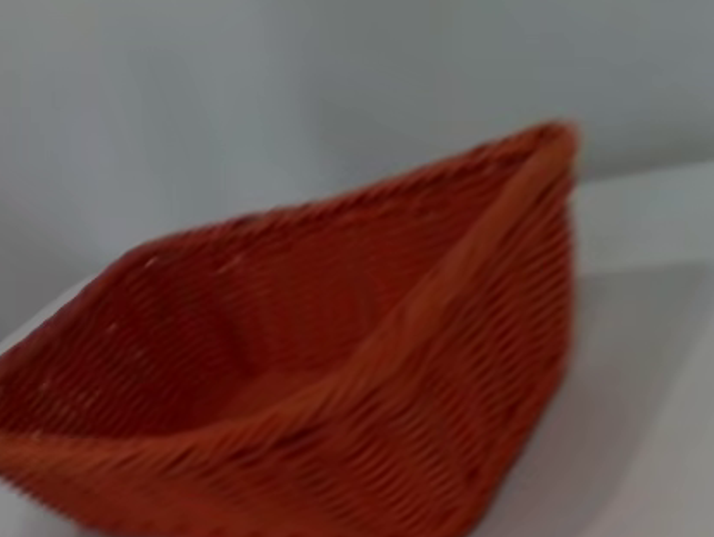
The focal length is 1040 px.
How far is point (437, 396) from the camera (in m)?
0.355
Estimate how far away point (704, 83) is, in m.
0.577
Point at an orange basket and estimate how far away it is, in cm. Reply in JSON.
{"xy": [290, 429], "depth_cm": 34.1}
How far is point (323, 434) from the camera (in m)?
0.343
